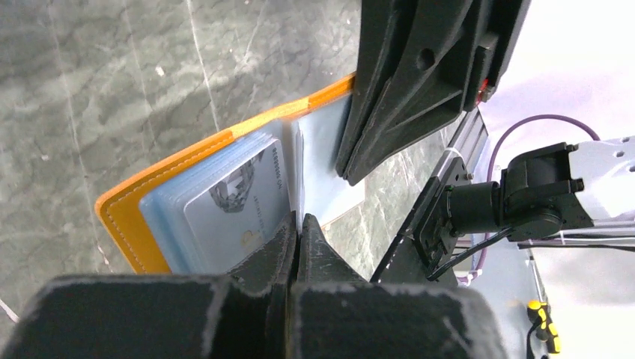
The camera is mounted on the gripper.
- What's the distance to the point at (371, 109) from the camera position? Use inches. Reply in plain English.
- Its depth is about 6.7 inches.
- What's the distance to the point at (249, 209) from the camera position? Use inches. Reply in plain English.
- Its depth is about 5.6 inches.
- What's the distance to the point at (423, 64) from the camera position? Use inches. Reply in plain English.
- Its depth is about 5.8 inches.
